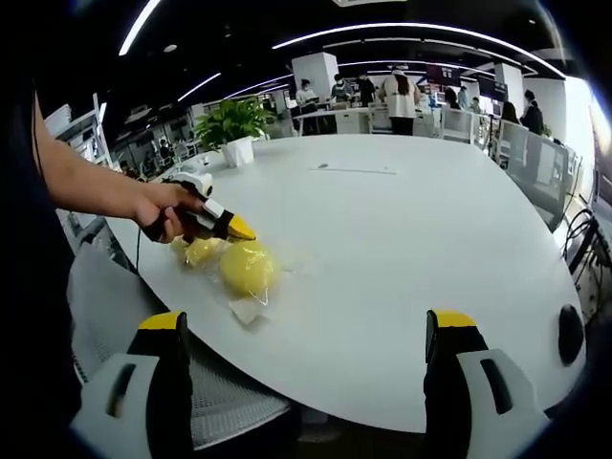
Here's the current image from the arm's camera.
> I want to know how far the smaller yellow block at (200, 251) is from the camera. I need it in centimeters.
Roughly 34.8 cm from the viewpoint.
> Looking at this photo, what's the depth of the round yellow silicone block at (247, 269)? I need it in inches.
Estimated at 10.4 in.
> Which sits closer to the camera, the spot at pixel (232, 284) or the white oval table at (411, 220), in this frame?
The closer one is the spot at pixel (232, 284).
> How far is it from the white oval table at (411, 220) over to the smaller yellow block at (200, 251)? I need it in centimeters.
approx 40.8 cm
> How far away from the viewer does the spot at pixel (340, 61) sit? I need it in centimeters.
Roughly 479.9 cm.
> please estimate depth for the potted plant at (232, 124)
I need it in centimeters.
Around 72.9 cm.
